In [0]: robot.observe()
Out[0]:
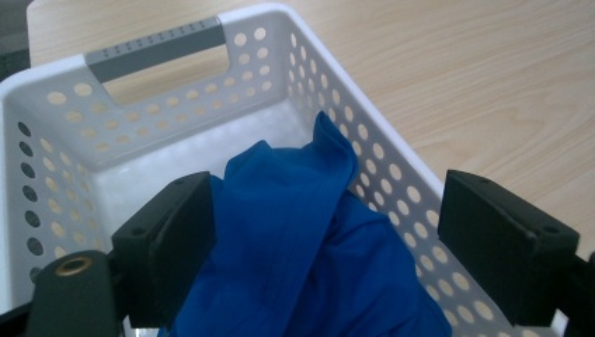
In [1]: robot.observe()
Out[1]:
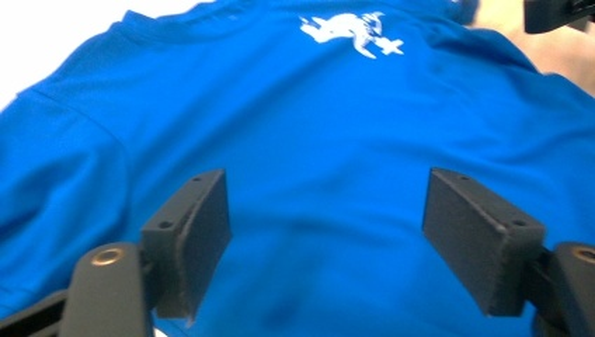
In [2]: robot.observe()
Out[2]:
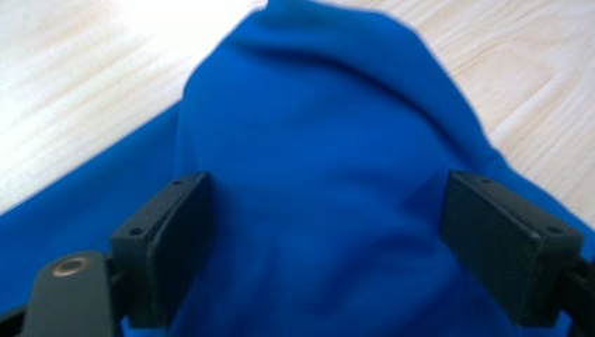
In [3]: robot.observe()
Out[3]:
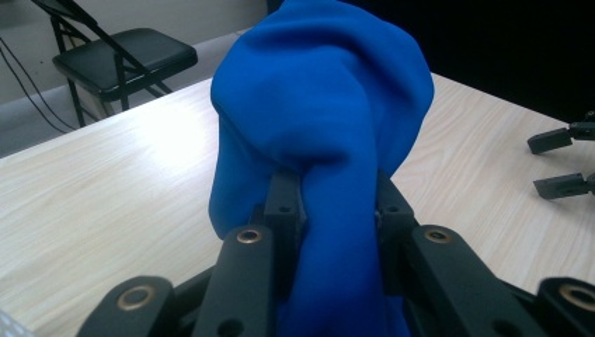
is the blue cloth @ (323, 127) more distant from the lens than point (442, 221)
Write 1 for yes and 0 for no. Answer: 0
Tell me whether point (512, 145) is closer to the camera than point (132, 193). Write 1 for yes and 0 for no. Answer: 0
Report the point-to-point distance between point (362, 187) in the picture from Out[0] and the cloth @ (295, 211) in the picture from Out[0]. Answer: 7.0 cm
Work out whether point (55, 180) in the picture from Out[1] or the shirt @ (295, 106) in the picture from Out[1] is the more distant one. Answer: the shirt @ (295, 106) in the picture from Out[1]
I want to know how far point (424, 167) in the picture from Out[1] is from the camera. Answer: 19.2 cm
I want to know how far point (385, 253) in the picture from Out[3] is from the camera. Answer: 8.0 cm
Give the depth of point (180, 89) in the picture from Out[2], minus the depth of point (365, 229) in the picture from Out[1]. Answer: -2.4 cm
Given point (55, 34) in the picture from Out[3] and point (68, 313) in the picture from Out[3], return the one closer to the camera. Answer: point (68, 313) in the picture from Out[3]
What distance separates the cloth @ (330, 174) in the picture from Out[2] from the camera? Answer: 8.5 cm
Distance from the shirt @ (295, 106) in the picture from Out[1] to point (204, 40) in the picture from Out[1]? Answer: 10.1 cm
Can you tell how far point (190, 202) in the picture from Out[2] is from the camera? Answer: 7.7 cm
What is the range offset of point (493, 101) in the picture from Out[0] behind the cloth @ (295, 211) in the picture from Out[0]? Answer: 12.7 cm
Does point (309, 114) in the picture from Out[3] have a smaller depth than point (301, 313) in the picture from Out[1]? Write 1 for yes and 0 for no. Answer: 1
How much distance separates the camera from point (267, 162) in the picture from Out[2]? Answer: 8.7 cm
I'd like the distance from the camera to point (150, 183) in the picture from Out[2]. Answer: 10.0 cm
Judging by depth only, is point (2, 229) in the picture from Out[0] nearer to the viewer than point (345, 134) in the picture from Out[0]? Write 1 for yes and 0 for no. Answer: 1
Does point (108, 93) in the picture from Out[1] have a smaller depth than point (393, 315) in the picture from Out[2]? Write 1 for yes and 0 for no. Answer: 0
